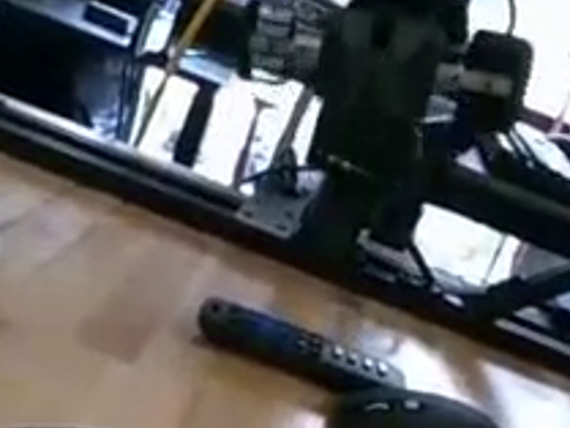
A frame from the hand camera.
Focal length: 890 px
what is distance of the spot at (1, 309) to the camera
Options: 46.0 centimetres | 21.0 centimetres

46.0 centimetres

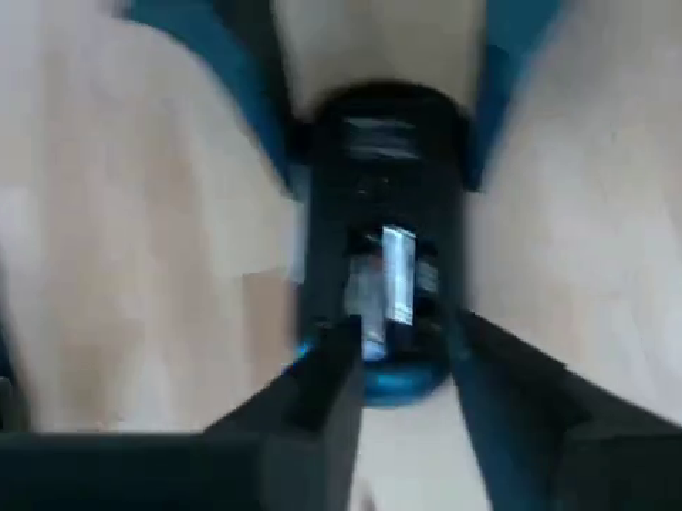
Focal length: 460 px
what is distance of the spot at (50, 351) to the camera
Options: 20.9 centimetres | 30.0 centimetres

20.9 centimetres

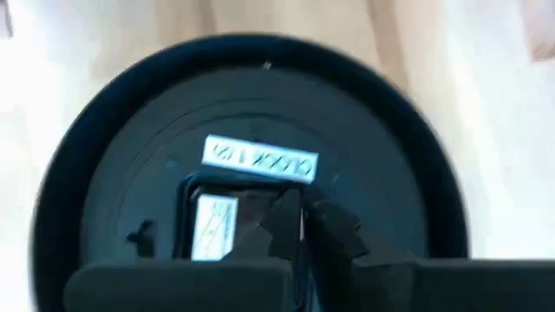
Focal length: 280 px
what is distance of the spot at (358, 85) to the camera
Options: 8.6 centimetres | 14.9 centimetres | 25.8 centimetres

14.9 centimetres

